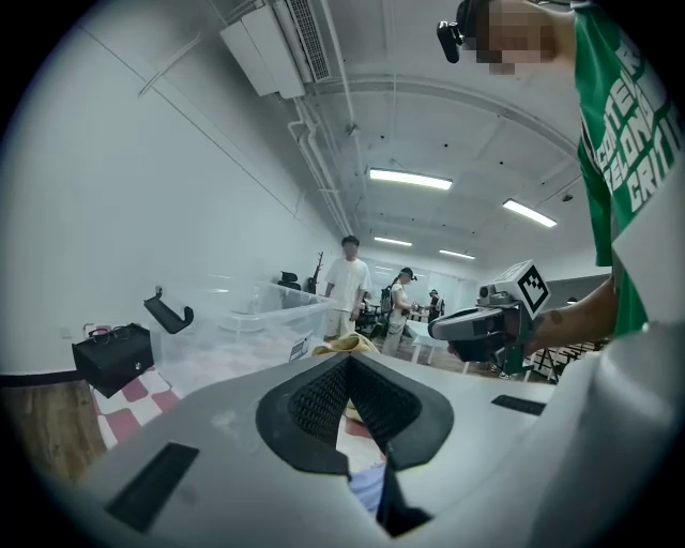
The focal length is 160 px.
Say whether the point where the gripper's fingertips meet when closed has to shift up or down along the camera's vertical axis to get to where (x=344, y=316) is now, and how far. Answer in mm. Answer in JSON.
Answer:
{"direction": "down", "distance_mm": 462}

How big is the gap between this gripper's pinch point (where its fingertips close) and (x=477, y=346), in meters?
0.21

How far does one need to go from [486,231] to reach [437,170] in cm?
300.0

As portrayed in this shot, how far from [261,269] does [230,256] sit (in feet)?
1.99

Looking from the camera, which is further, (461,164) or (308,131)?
(461,164)

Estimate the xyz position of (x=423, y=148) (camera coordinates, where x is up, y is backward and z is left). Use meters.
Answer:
(2.110, -2.171, -1.324)

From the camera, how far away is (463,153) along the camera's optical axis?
1948mm

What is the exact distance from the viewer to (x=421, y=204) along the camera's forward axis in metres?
3.98

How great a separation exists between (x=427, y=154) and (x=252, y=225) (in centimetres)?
303.7

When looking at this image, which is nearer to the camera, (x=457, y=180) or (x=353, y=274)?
(x=353, y=274)

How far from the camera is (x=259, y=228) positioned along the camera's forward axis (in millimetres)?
1999

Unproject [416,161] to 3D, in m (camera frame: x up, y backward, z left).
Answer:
(2.083, -2.507, -1.337)

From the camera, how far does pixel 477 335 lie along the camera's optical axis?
0.17 m

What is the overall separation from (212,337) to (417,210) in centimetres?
508.4

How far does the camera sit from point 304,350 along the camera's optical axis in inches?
19.91

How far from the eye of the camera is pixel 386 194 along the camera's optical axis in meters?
3.93

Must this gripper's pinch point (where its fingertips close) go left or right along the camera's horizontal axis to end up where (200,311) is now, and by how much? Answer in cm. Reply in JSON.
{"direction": "left", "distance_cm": 22.2}

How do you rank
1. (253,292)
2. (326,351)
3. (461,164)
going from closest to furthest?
1. (326,351)
2. (253,292)
3. (461,164)

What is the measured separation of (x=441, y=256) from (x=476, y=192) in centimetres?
281.4

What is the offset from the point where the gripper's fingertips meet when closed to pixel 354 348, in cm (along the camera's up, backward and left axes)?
(-24.3, -49.0, -3.1)

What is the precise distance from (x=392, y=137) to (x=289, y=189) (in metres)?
1.91

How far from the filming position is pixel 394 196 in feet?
12.93

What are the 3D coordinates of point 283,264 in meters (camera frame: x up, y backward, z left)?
(0.144, -2.742, 1.085)

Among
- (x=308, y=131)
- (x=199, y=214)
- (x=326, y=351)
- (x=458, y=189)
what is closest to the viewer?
(x=326, y=351)

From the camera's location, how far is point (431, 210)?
4.04m

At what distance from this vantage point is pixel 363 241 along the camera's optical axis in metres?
5.85

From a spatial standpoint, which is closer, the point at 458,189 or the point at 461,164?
the point at 461,164
